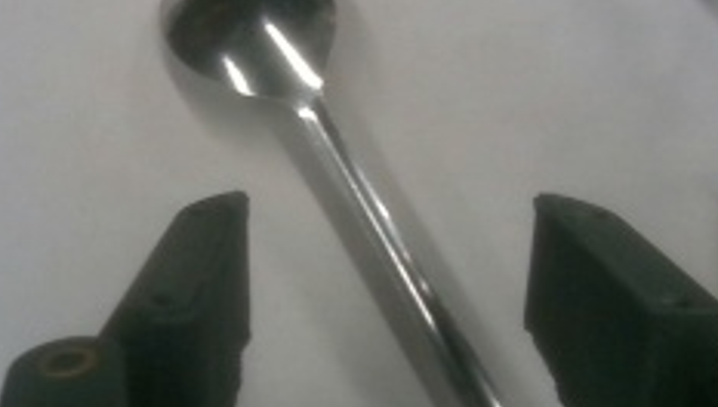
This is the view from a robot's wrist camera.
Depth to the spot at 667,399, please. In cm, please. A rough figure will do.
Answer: 7 cm, roughly.
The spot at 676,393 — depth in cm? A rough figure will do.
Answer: I'd say 7 cm.
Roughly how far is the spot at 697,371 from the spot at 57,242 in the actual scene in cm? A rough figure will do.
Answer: It's about 12 cm.
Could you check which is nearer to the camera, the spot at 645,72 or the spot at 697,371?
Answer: The spot at 697,371 is nearer the lens.
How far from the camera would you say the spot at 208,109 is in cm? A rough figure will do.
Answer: About 15 cm.
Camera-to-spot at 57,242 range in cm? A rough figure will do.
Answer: 14 cm or so.
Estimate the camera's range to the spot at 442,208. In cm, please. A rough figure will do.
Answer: Close to 14 cm.
